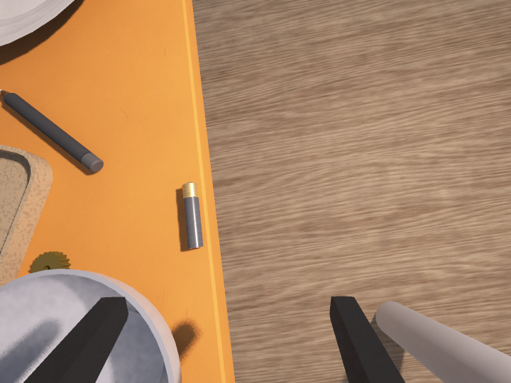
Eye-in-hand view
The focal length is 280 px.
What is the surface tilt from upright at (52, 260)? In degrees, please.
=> 90
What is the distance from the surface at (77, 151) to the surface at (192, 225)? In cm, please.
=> 10.5
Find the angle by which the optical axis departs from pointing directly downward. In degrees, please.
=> 13
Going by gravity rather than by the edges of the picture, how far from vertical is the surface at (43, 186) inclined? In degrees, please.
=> 0
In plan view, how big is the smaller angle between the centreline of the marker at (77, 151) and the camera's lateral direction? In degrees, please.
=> 36
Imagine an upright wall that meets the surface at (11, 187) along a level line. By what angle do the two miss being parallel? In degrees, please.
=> 90
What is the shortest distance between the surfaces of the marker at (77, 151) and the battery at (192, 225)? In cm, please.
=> 6.6
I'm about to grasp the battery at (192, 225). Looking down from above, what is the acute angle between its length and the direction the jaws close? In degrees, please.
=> 82
